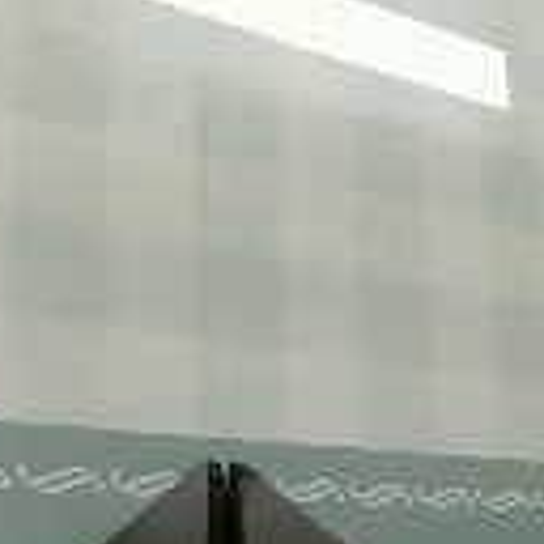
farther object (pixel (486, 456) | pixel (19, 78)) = pixel (486, 456)
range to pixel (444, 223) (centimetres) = 49.6
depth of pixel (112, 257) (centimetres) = 39.5
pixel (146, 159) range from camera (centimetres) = 41.8
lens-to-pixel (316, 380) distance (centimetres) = 42.7
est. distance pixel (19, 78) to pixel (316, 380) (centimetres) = 17.0
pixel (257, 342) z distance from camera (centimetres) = 41.8
